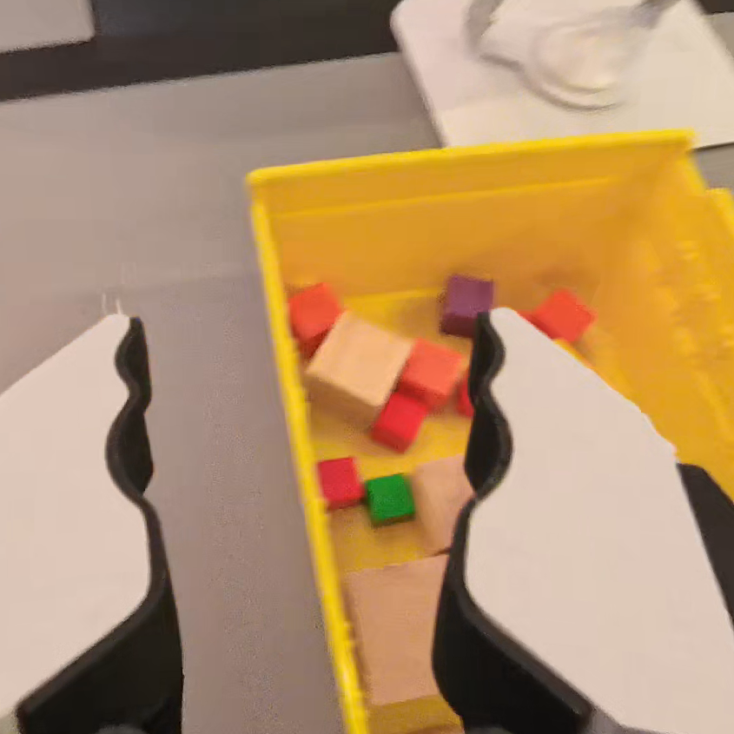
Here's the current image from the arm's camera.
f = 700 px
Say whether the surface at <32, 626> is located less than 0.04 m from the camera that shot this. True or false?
False.
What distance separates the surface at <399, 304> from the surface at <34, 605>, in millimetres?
About 341 mm.
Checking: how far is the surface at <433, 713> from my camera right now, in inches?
About 11.9 in.
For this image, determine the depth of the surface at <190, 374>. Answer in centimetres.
About 36.4 cm.
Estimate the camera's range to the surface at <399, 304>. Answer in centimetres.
About 40.0 cm.
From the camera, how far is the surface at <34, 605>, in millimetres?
About 68 mm.
